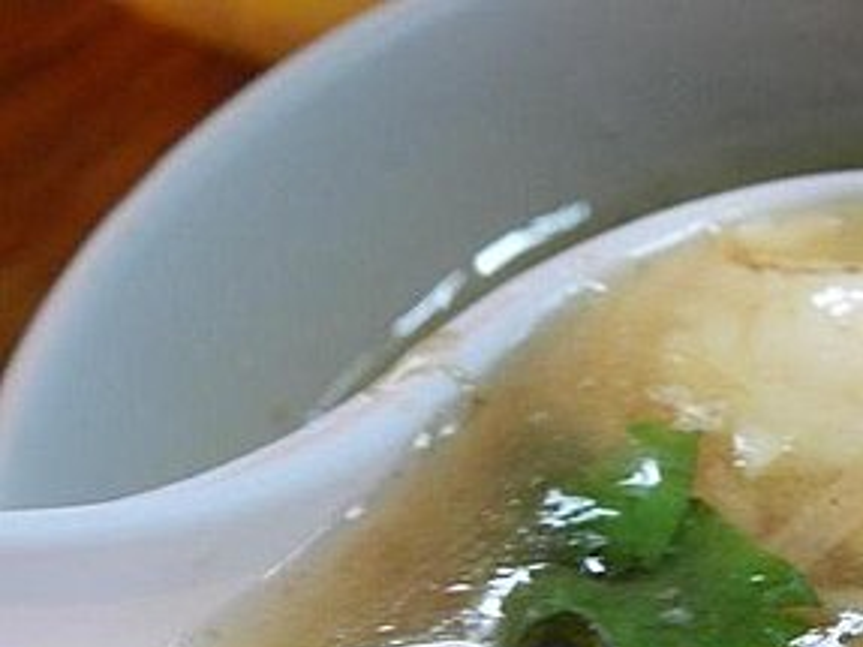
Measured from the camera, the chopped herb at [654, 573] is 22 centimetres away.
